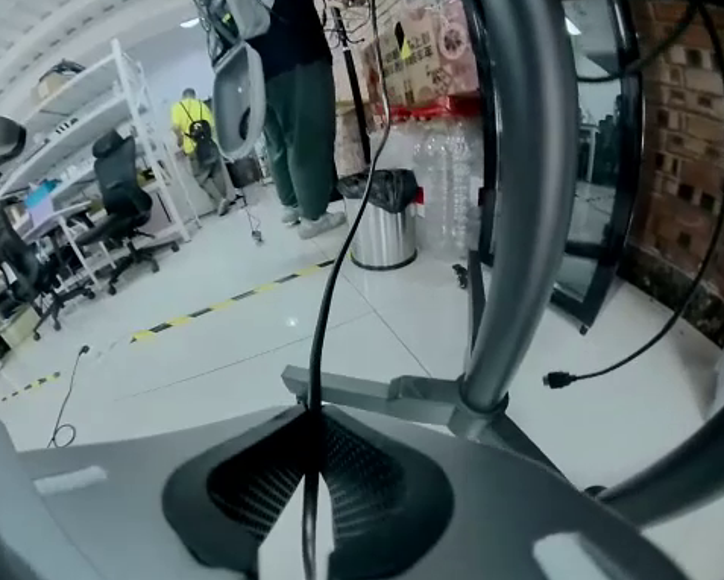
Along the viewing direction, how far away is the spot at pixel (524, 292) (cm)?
around 15.9 centimeters
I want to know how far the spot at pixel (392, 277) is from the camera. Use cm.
around 71.4 centimeters
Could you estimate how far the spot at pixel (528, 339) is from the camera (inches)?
around 7.1 inches
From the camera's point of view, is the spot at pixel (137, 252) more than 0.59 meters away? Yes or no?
yes
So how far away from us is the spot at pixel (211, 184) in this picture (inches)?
around 82.5 inches
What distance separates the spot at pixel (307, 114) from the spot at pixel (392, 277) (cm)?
around 71.4 centimeters
